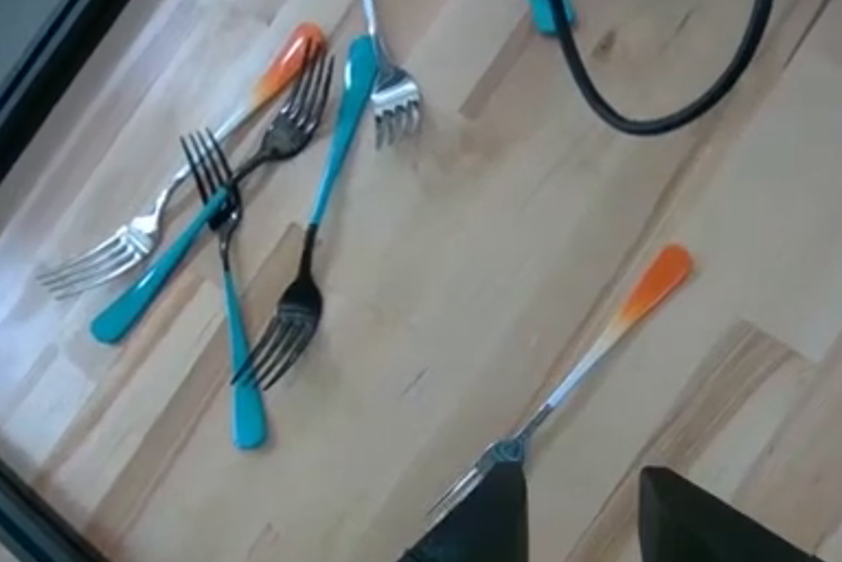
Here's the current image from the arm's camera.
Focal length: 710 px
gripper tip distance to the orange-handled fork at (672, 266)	24.4 centimetres
